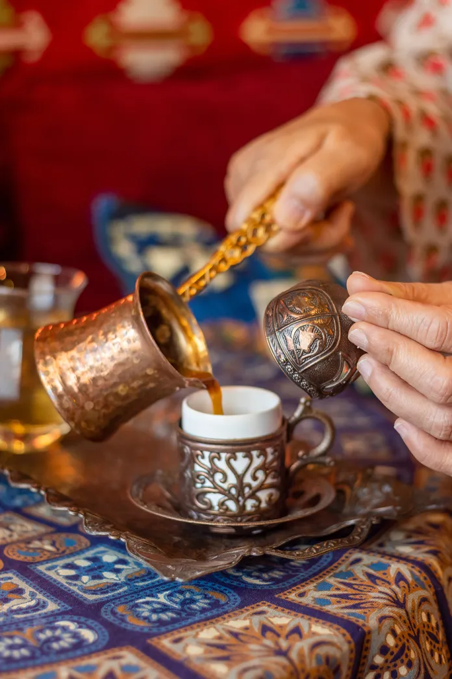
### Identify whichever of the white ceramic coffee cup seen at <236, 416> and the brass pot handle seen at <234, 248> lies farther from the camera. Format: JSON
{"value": "brass pot handle"}

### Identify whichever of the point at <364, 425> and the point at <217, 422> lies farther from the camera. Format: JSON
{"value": "point at <364, 425>"}

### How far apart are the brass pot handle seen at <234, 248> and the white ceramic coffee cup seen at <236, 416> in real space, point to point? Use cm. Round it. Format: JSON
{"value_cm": 16}

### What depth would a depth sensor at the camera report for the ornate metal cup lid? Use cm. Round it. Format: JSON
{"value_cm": 60}

